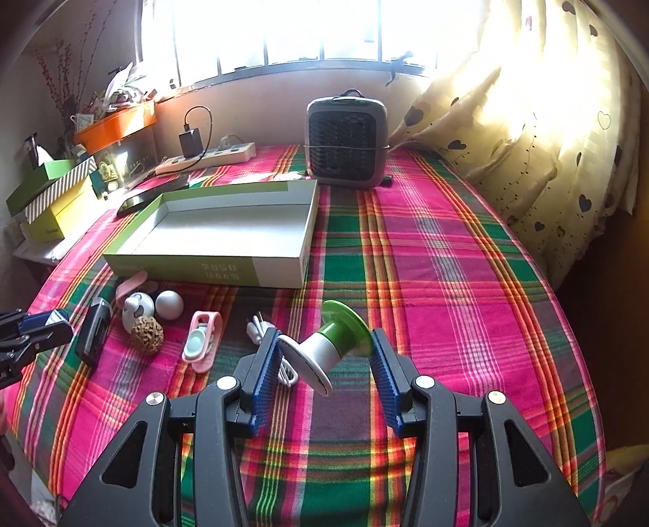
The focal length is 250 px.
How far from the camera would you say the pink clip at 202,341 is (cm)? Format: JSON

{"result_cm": 15.1}

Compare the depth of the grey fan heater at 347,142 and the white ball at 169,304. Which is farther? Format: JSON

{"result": "grey fan heater"}

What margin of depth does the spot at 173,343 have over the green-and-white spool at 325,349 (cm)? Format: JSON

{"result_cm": 7.6}

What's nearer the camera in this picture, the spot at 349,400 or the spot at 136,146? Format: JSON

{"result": "spot at 349,400"}

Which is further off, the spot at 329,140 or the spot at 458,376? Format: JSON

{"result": "spot at 329,140"}

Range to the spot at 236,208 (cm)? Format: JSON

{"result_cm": 31.8}

